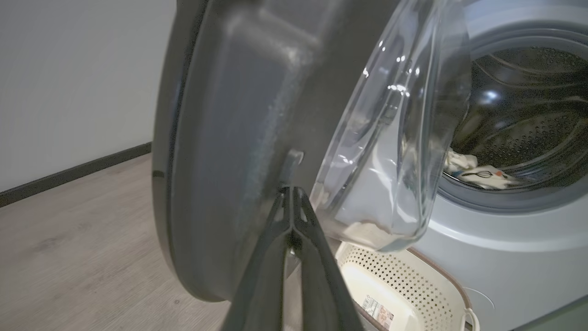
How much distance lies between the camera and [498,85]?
0.582 m

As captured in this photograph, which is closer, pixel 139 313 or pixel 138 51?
pixel 139 313

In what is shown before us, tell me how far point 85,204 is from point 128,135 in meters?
0.266

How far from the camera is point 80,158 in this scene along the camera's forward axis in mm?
714

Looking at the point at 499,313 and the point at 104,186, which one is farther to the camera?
the point at 104,186

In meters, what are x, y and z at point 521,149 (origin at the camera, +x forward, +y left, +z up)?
(0.605, -0.650, 0.036)

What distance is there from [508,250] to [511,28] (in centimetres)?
40.6

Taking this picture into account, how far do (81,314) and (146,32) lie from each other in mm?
788

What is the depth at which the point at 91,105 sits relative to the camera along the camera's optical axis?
2.220ft

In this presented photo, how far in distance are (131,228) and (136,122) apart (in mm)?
386

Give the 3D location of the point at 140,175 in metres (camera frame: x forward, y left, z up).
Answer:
(0.793, 0.541, -0.051)

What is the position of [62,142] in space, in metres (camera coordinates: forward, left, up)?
(0.658, 0.703, 0.060)

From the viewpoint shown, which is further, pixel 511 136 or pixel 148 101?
pixel 148 101

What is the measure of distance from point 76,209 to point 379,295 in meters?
0.902

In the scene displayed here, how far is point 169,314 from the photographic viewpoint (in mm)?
484

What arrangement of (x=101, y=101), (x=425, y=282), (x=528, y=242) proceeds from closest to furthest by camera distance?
(x=528, y=242)
(x=425, y=282)
(x=101, y=101)

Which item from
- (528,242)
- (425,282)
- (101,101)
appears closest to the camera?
(528,242)

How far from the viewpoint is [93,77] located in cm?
65.1

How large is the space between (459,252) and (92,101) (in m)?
1.082

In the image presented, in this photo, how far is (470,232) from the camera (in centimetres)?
47.4

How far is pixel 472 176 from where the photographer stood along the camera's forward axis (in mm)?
498

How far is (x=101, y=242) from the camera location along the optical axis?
58.1 centimetres

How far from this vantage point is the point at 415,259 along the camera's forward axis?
1.802 feet
